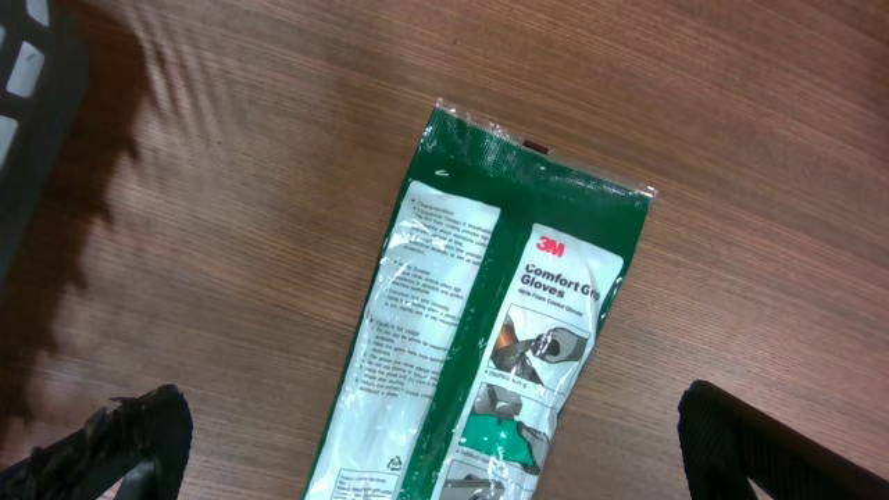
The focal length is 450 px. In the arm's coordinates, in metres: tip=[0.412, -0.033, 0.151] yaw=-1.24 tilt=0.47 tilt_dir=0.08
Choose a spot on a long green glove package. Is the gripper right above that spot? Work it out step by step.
Long green glove package: at (514, 234)
Spot straight below the gripper: (407, 312)
Gap right in the image ≈ 0.058 m
Gap up in the image ≈ 0.043 m
Image right, in the arm's axes = (cos(yaw), sin(yaw)) = (cos(-1.24), sin(-1.24)) = (0.325, -0.946)
Image up, in the arm's axes = (-sin(yaw), cos(yaw)) = (0.946, 0.325)
Move = gap right * image right + gap up * image up = 0.058 * (0.325, -0.946) + 0.043 * (0.946, 0.325) = (0.060, -0.041) m
Target = tip + move = (0.412, -0.033) + (0.060, -0.041) = (0.472, -0.074) m
Distance to move = sqrt(0.060^2 + (-0.041)^2) = 0.073 m
Lined up (within 0.02 m)? 0.073 >= 0.02, so no
